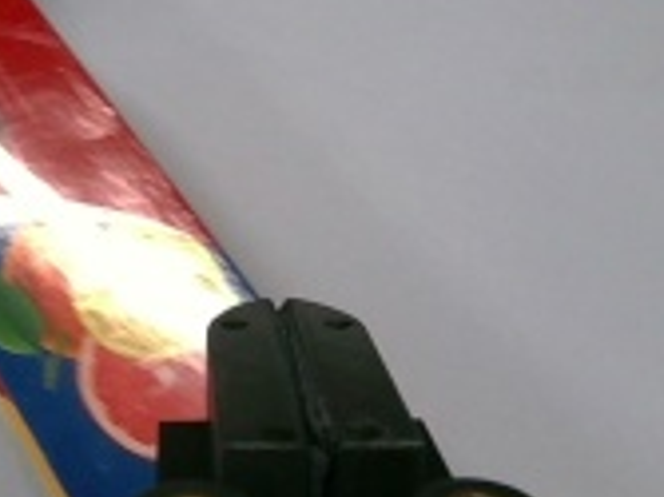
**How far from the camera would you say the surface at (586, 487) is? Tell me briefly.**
Seen from the camera, the surface at (586, 487) lies at a depth of 21.4 cm.

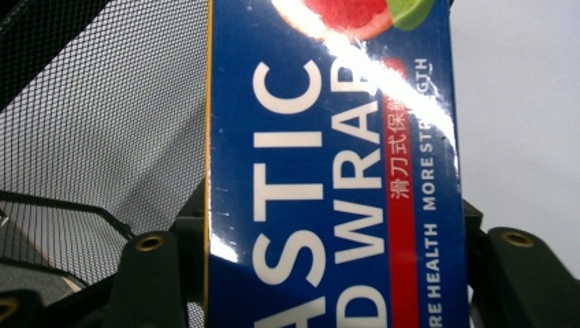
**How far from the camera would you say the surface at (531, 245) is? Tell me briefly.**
Seen from the camera, the surface at (531, 245) lies at a depth of 6.6 cm.

